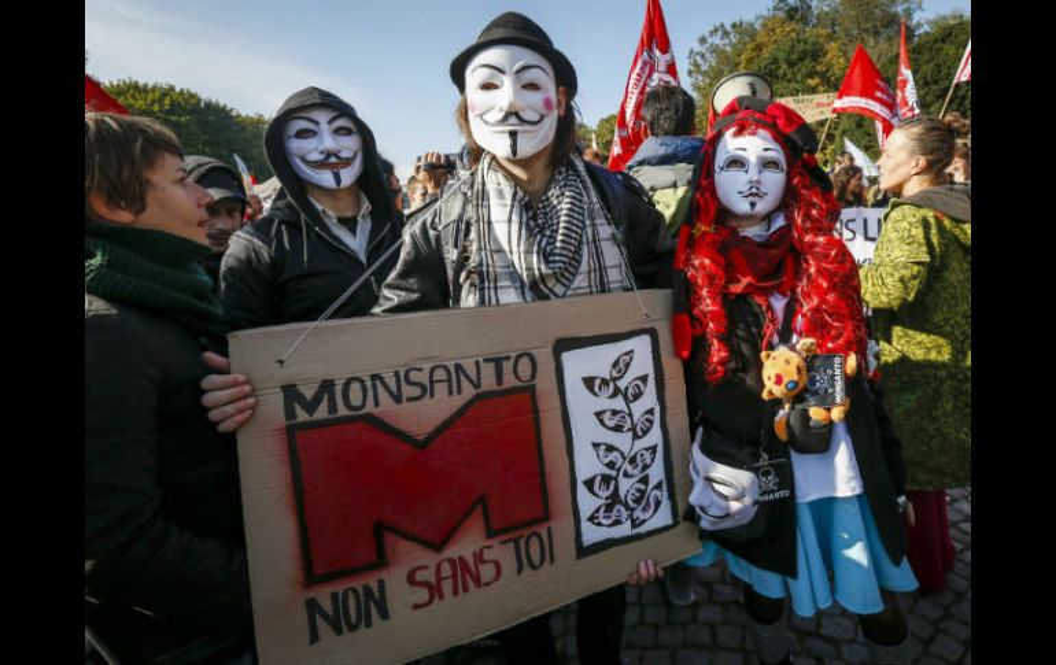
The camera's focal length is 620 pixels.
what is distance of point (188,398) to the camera 869 mm
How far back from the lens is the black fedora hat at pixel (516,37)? 1111 mm
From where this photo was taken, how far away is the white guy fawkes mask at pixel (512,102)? 1118 mm
